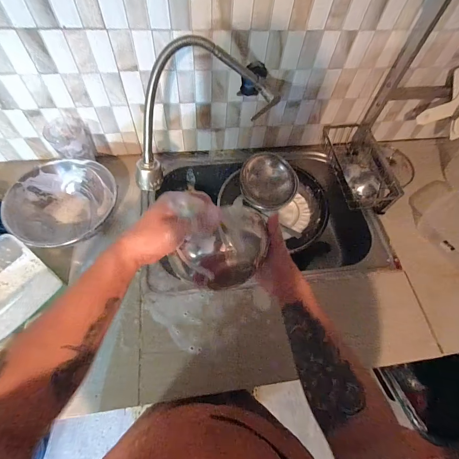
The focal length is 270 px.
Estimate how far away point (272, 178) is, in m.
0.666
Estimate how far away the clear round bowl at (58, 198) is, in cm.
60.4
